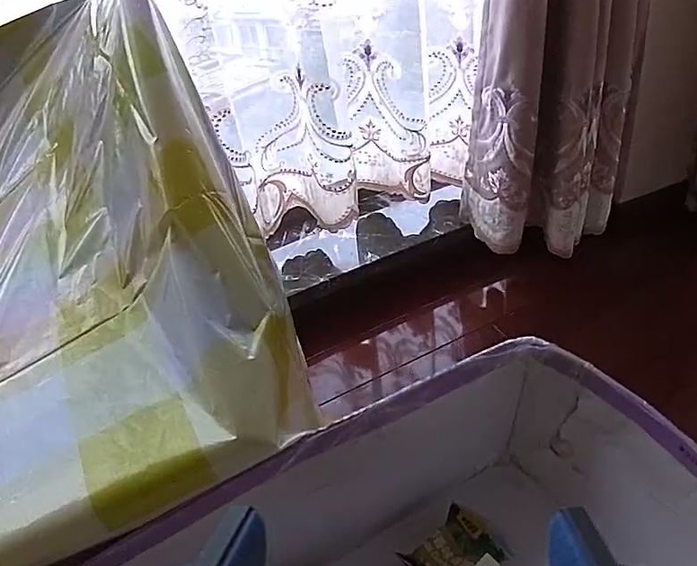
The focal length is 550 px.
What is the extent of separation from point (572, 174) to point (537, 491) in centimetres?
83.4

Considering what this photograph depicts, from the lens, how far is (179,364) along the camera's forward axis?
0.846 feet

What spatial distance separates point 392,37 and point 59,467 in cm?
101.4

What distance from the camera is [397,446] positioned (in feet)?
0.91

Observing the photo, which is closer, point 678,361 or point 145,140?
point 145,140

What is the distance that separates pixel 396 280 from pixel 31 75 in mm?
905

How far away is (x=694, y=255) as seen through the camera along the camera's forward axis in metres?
1.32

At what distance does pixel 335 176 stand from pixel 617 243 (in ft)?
2.65

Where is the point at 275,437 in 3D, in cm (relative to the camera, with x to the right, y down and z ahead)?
(-3.3, 6.6, 23.3)

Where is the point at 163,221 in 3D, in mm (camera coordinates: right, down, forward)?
(-98, -35, 282)

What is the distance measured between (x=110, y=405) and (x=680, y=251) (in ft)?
4.94

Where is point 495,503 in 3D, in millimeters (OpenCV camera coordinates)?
(92, 139, 321)

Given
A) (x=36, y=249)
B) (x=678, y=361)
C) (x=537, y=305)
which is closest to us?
(x=36, y=249)

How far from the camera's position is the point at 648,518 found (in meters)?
0.25

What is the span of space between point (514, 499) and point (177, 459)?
0.22 metres

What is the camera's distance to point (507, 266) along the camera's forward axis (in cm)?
133.8

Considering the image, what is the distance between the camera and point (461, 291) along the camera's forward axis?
1272 millimetres

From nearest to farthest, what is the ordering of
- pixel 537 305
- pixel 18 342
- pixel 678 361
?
pixel 18 342
pixel 678 361
pixel 537 305

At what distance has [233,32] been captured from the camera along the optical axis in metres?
0.86

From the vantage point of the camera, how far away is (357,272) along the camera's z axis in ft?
3.90

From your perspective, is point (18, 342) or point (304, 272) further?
point (304, 272)

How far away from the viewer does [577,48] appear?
0.84 metres

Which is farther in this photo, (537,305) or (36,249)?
(537,305)
